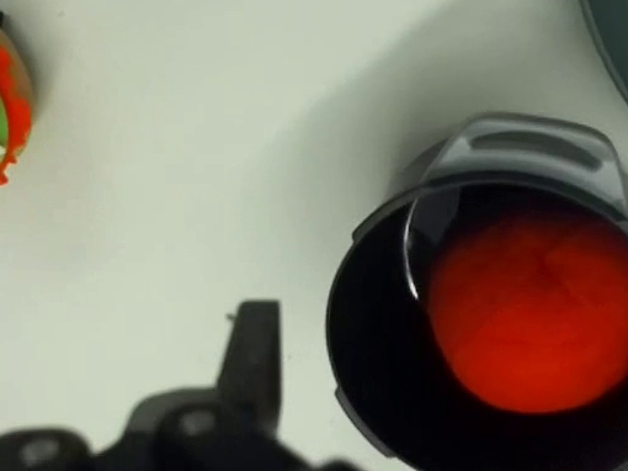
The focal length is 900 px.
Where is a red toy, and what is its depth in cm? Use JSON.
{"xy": [542, 276], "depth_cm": 27.9}
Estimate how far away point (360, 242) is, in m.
0.282
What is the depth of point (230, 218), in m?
0.384
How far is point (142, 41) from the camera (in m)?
0.362
